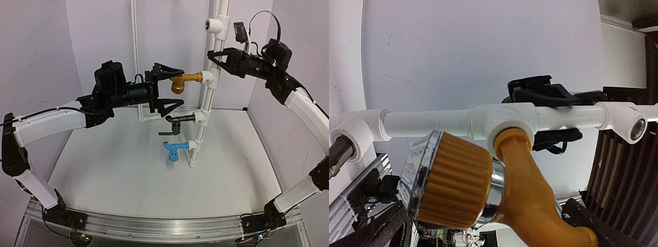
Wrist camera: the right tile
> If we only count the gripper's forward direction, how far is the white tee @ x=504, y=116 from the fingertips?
6.1 centimeters
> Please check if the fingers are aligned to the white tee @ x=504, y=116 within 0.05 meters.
yes
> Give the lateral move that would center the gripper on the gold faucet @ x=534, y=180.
right: 2.2 centimeters
